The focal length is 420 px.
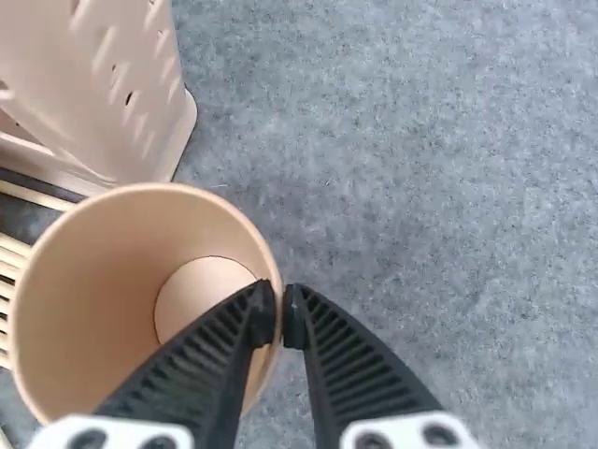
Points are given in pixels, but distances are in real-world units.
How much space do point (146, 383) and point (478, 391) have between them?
0.188 meters

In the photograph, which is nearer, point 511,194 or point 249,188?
point 249,188

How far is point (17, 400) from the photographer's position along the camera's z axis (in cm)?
18.5

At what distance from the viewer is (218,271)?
7.47 inches

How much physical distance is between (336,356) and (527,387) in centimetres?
17.6

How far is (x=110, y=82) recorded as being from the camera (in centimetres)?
12.1

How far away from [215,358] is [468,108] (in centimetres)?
22.3

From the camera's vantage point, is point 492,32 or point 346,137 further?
point 492,32

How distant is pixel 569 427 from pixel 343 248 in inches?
6.05

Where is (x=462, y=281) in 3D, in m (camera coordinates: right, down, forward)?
(0.085, 0.031, 0.231)

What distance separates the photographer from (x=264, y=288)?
0.124 meters

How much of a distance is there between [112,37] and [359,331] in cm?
10.0

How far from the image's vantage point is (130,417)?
0.078 metres

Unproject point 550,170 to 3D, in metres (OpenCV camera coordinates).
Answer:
(0.146, -0.033, 0.256)

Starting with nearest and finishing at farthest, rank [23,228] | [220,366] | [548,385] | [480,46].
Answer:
1. [220,366]
2. [23,228]
3. [548,385]
4. [480,46]

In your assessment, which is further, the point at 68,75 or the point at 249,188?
the point at 249,188

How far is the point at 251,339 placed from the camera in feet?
0.372

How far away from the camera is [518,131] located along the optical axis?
258 millimetres

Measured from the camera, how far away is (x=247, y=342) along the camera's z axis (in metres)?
0.109

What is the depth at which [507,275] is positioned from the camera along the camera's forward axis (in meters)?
0.237

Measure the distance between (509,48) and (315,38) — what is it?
0.416 ft

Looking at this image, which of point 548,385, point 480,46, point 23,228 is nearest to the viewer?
point 23,228

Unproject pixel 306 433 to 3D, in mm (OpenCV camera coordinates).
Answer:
(-1, 99, 201)
